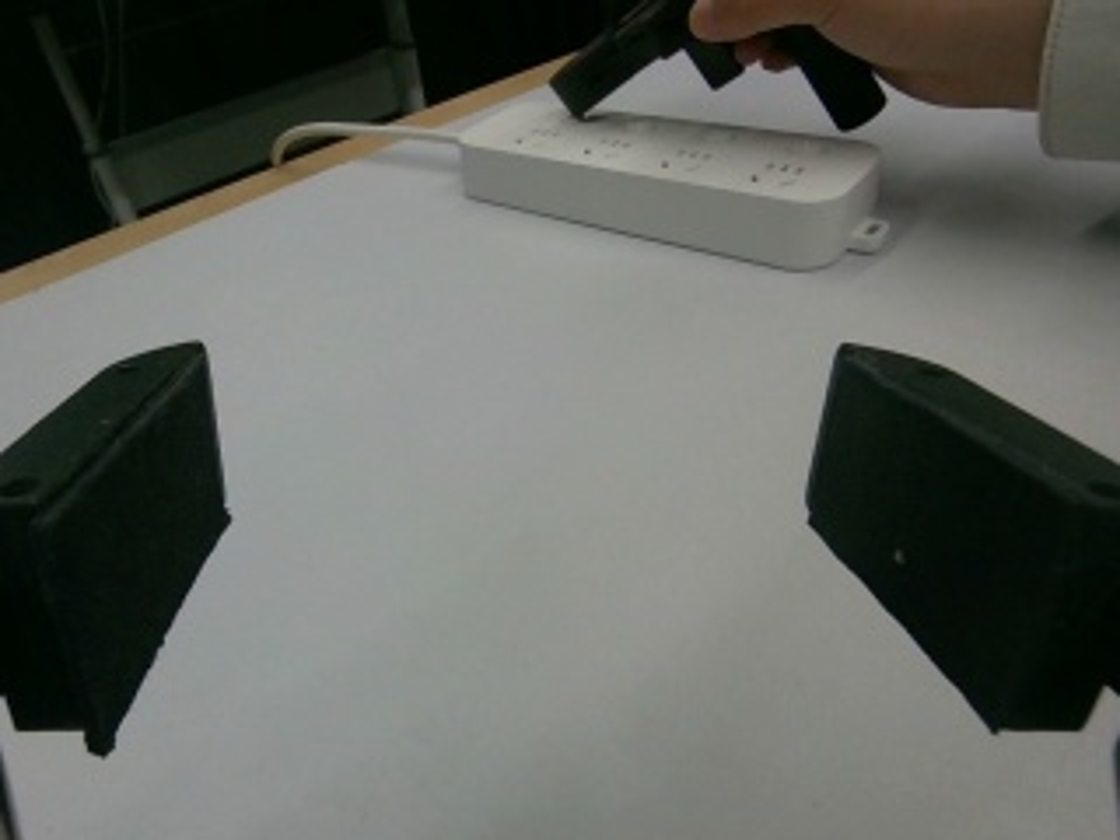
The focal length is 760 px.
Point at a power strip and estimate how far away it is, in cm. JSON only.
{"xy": [747, 194], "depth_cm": 31.3}
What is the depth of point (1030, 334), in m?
0.265
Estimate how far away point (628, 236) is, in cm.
36.7
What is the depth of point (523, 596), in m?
0.212
